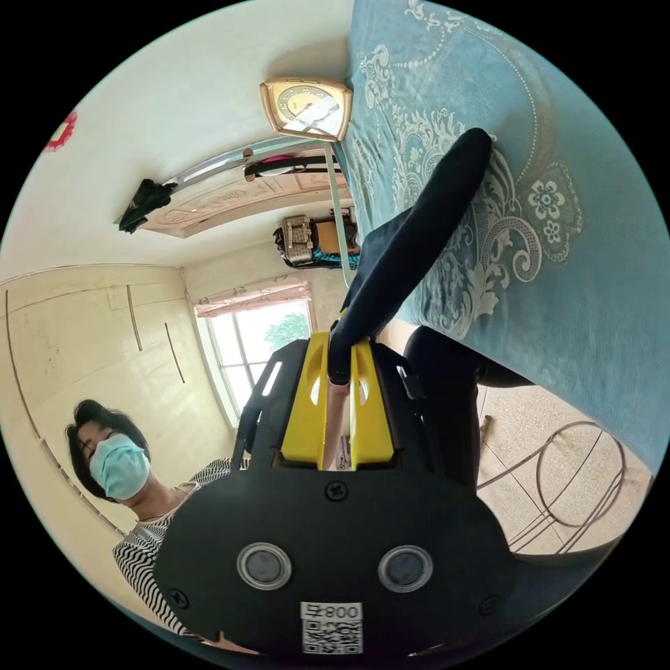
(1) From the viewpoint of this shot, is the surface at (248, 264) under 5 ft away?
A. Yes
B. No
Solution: B
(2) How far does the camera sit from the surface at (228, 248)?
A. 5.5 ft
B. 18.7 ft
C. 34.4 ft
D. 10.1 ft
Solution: D
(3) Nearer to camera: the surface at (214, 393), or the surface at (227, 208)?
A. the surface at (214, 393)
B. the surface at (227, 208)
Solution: B
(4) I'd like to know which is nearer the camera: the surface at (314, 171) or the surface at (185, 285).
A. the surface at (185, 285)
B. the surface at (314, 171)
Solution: B
